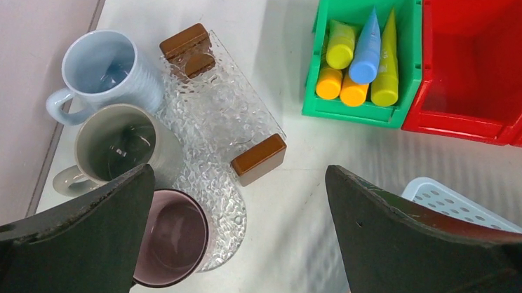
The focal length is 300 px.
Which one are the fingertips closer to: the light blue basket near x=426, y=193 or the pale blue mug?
The light blue basket sits closer.

